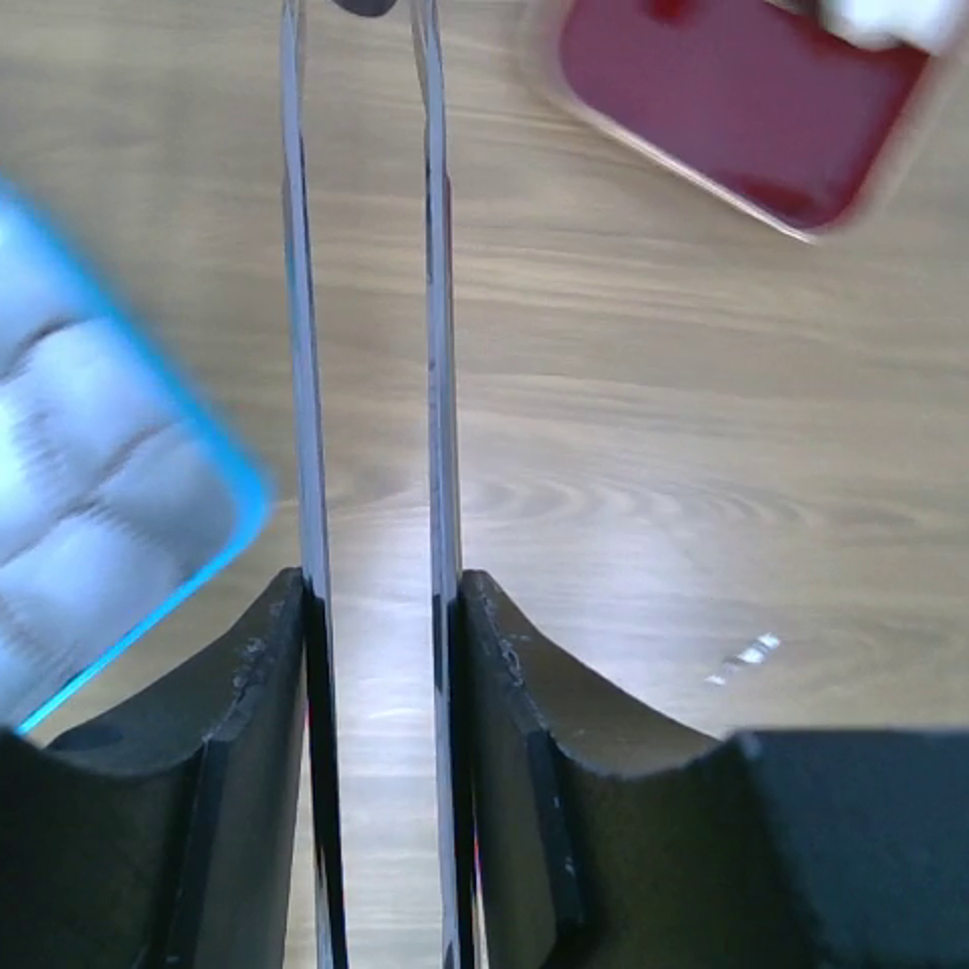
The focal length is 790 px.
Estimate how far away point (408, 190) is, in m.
0.353
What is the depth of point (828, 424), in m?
0.373
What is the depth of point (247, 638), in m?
0.106
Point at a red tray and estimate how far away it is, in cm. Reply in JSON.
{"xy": [778, 116], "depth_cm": 35.4}
